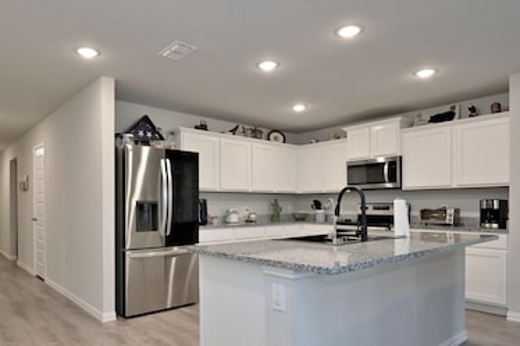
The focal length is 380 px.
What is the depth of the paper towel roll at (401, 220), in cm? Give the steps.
Endpoints: (401, 198), (401, 237)
Physical size ~ 28.5 cm
Apparent size = 237 - 198 = 39 px
Depth = focal length * physical size / apparent size = 380 * 28.5 / 39 = 277.7 cm
